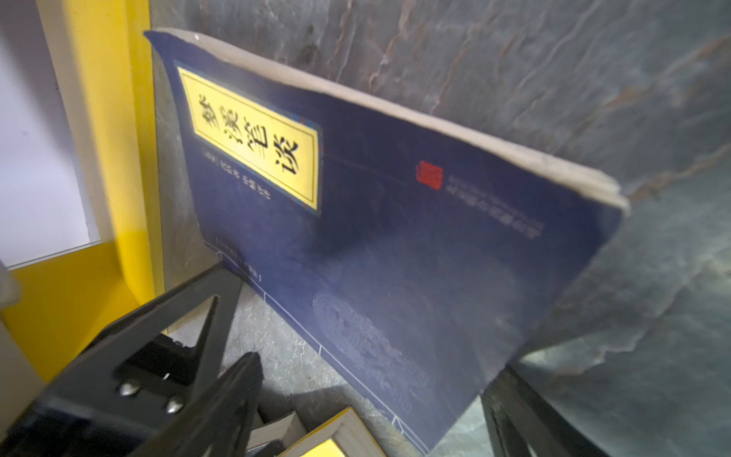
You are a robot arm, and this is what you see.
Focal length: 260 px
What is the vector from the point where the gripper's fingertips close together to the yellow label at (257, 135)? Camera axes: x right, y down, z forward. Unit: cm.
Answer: -4.4, -8.3, 1.1
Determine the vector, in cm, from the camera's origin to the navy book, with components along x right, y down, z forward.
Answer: 1.4, 0.4, 8.1
